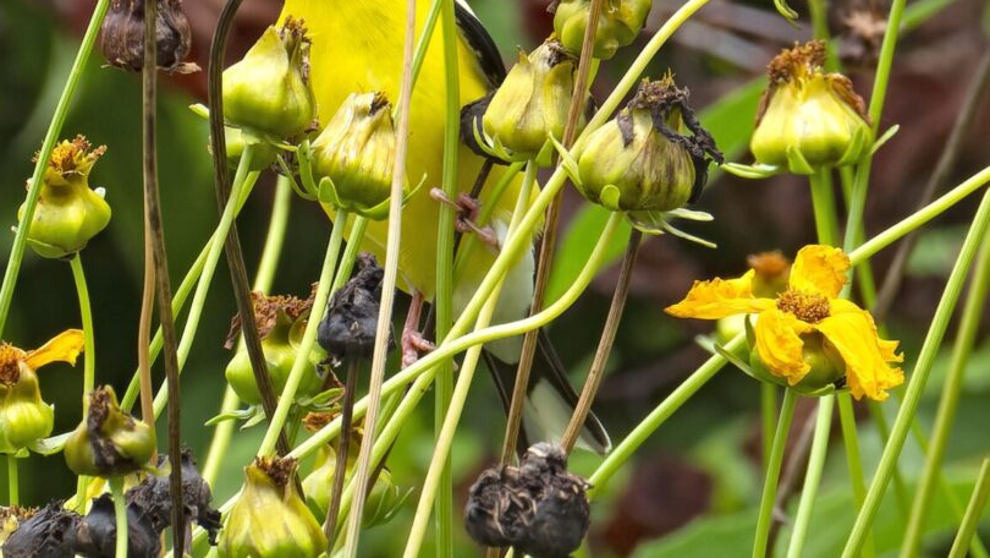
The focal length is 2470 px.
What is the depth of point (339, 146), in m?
0.482
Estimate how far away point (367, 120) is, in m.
0.483
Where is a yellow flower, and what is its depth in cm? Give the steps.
Location: (806, 322)
Edges: (699, 282), (901, 361)
Size in pixels = √((901 - 699)² + (361 - 282)²) = 217 px
Actual size ≈ 4.1 cm
Depth = focal length · actual size / size in pixels = 2470 · 4.1 / 217 = 46.7 cm
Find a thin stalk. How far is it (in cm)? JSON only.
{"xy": [395, 204], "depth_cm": 45.4}
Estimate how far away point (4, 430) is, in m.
0.509
